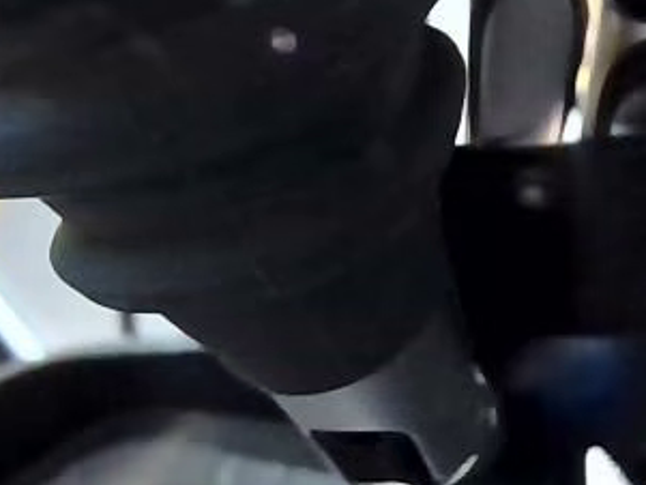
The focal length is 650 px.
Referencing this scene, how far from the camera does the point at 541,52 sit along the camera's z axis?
0.411 feet

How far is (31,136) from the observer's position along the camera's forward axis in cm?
7.8

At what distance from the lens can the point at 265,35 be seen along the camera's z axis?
98mm

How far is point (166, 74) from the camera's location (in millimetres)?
90

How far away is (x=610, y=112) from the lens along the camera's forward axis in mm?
132

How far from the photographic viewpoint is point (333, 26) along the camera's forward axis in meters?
0.069

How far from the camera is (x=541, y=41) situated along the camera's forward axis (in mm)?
123

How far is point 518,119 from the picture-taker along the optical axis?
0.535 ft
